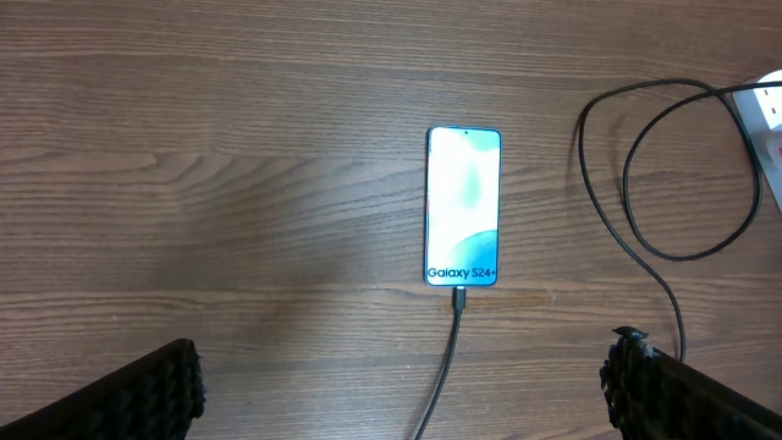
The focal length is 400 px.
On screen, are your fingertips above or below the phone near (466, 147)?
Below.
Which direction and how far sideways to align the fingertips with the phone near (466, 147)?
Right by 2.9 inches.
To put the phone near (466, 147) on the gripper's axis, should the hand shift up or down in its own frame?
Down.
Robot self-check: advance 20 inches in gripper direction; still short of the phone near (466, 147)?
No.
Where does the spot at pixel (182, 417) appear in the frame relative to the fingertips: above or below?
Below.
